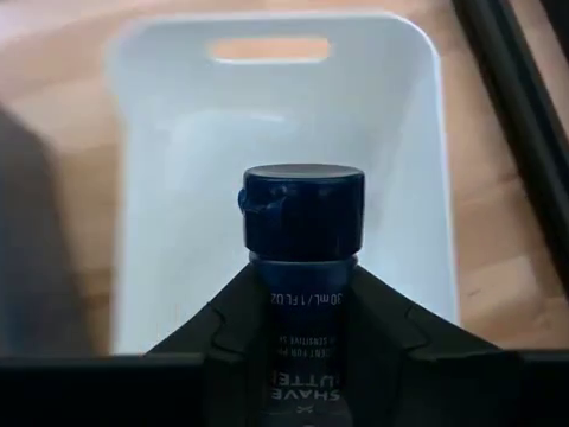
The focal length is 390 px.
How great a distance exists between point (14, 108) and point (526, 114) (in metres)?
0.31

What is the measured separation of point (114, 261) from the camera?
0.23m

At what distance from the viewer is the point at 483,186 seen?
0.23 metres

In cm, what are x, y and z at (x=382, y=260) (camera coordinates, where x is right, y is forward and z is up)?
(5.6, 22.3, -2.7)

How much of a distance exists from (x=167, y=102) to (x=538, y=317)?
249 millimetres

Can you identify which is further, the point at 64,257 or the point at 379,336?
the point at 64,257

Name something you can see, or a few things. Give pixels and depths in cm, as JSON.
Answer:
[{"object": "small dark tube", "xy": [304, 225], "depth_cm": 8.2}]

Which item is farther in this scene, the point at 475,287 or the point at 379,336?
the point at 475,287

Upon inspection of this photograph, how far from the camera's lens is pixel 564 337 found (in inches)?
8.70

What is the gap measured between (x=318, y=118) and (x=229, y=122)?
0.176 ft

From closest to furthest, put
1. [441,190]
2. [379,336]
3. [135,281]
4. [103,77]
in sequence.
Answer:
1. [379,336]
2. [441,190]
3. [135,281]
4. [103,77]

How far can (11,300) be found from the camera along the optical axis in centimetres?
21.9

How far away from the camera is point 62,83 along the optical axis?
0.794 ft

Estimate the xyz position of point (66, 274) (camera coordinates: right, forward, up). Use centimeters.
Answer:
(-12.9, 22.2, -3.6)

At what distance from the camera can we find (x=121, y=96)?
0.24 metres

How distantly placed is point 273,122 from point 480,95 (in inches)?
5.04

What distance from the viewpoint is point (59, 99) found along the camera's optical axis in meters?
0.24

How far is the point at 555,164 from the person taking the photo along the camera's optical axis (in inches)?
8.75
